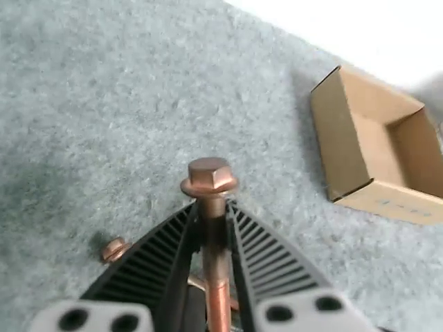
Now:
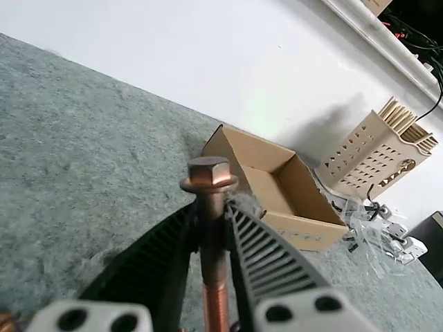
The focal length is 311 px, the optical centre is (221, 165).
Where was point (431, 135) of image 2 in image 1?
out of view
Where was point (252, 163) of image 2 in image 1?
[366, 112]
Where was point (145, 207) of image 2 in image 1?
[244, 154]
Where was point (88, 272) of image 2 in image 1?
hidden
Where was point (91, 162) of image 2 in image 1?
[197, 101]
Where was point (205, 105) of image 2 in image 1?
[322, 36]
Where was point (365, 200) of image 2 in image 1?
out of view
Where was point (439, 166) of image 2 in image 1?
out of view
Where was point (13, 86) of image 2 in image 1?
[131, 14]
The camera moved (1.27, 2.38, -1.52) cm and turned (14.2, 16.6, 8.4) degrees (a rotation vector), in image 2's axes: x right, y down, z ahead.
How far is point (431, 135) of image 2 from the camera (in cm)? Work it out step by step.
Same point in image 1: out of view, so can't triangulate
Depth ≈ 62.8 cm
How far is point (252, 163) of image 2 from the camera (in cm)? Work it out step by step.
Same point in image 1: (366, 112)
Lens distortion: small
Corrected for the turn = (366, 112) rotated by (-14.2, -16.6, -8.4) degrees = (263, 179)
Parallax in y = 179 − 163 = 16 px
Pixels from centre = 179 − 165 = 14 px
Depth = (focal length × move down − pixels from centre × move ahead) / parallax = (311 × 2.38 − 14 × (-1.52)) / 16 = (740.18 − (-21.28)) / 16 = 761.46 / 16 = 47.6 cm
